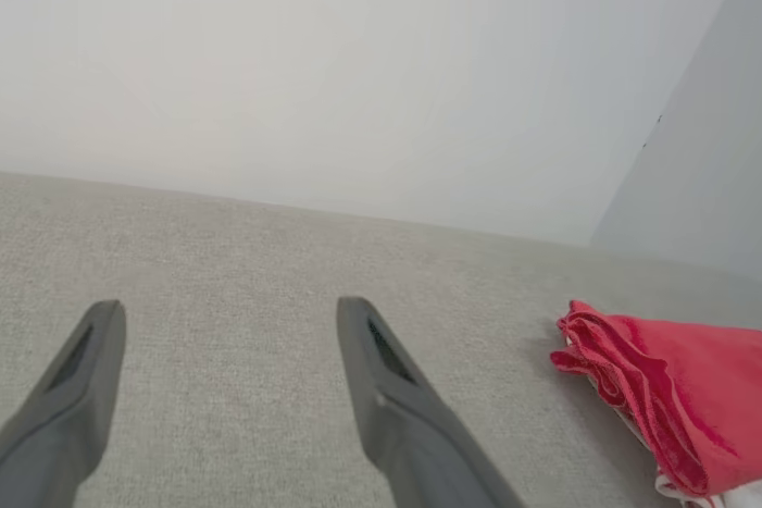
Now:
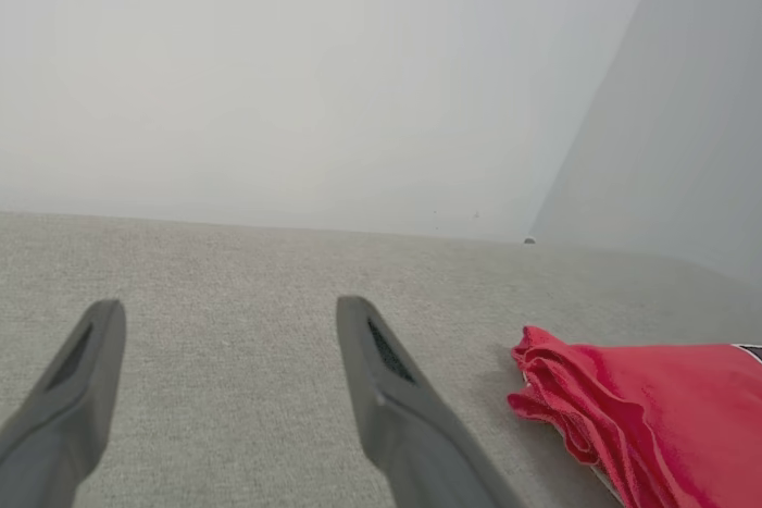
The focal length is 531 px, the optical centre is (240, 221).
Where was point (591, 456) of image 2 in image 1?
[619, 399]
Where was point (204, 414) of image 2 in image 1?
[295, 338]
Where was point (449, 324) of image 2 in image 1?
[503, 298]
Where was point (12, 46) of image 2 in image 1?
[128, 43]
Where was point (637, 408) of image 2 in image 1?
[662, 363]
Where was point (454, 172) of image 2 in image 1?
[518, 178]
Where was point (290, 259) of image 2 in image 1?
[363, 236]
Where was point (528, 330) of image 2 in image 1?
[574, 303]
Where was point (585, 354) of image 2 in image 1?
[622, 322]
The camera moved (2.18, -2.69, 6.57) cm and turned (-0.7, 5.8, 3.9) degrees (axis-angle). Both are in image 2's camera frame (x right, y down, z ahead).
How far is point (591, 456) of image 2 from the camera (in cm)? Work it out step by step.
Match in image 1: (619, 399)
Lens distortion: too large to triangulate
Depth by eye ≈ 24.0 cm
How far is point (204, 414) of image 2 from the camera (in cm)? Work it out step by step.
Match in image 1: (295, 338)
Lens distortion: small
Without the rotation = (295, 338) rotated by (0.7, -5.8, -3.9) degrees = (249, 328)
Disparity in y = 328 − 414 = -86 px
Pixels from centre = 328 − 221 = 107 px
Depth = (focal length × move down − pixels from centre × move ahead) / disparity = (531 × (-2.69) − 107 × 6.57) / (-86) = (-1428.39 − 702.99) / (-86) = -2131.38 / (-86) = 24.8 cm
